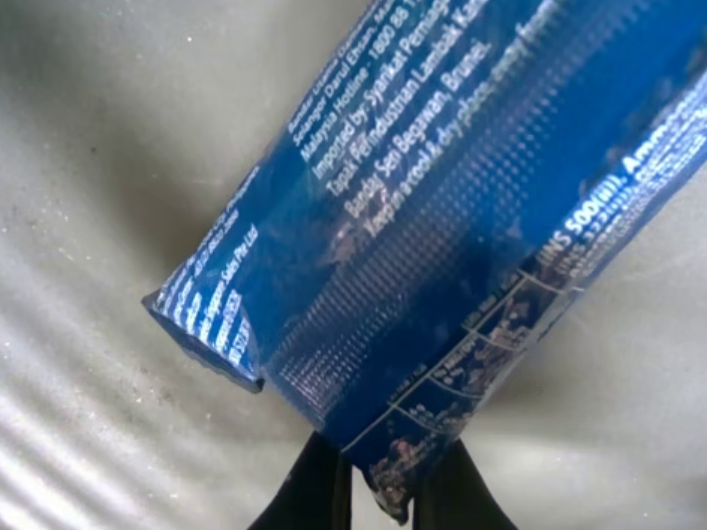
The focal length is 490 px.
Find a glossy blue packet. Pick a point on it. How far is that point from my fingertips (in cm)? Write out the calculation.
Where the fingertips would meet: at (370, 434), depth ≈ 9.5 cm
Glossy blue packet: at (511, 117), depth ≈ 6.3 cm
Forward = object depth - fingertip depth = 6.3 - 9.5 = -3.2 cm
Right of the fingertips ≈ 1.9 cm
Down from the fingertips ≈ -5.3 cm
Total distance = sqrt(forward^2 + right^2 + down^2) = sqrt((-3.2)^2 + 1.9^2 + (-5.3)^2) = 6.5 cm
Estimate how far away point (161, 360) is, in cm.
10.6
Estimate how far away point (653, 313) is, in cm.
9.3
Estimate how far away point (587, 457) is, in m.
0.108
